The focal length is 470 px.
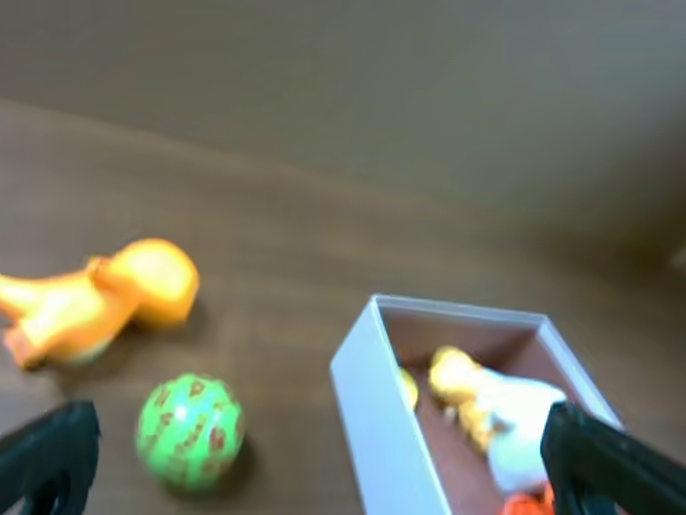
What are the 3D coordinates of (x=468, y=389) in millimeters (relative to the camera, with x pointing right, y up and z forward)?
(108, -115, 407)

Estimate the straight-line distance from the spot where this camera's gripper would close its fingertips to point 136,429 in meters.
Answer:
0.235

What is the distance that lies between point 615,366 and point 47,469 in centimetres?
67.1

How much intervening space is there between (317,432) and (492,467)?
0.506 ft

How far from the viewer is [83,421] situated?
3.44 inches

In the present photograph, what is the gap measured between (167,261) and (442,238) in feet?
1.410

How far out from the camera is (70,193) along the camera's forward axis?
458 mm

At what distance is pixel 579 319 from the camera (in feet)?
2.162

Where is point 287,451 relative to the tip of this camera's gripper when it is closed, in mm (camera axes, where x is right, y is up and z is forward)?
(-36, -110, 248)

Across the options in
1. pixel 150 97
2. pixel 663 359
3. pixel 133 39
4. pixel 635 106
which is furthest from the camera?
pixel 635 106

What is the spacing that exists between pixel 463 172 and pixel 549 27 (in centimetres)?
22.5

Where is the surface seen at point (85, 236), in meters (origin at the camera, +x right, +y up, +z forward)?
(-0.242, 0.019, 0.423)

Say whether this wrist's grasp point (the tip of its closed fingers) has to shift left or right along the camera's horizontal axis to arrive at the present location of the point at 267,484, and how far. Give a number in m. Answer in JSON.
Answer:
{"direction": "left", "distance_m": 0.048}

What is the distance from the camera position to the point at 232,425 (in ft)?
0.915

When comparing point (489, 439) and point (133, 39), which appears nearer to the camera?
point (489, 439)

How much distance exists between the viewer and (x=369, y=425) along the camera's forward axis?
34.2 cm

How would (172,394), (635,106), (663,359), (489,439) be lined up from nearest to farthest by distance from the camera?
(172,394), (489,439), (663,359), (635,106)

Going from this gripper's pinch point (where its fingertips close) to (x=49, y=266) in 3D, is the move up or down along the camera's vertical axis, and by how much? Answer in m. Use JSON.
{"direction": "up", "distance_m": 0.026}

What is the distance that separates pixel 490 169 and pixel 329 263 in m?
0.365

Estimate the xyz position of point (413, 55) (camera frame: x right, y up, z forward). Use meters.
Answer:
(0.090, 0.259, 0.596)

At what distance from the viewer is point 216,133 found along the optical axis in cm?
61.7

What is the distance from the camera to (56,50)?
50.9 centimetres

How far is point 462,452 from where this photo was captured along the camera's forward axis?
0.404 m

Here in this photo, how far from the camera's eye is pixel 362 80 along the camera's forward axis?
23.90 inches

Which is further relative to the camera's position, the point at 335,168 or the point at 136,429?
the point at 335,168

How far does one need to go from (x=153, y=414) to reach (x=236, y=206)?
0.319 metres

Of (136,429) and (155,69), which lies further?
(155,69)
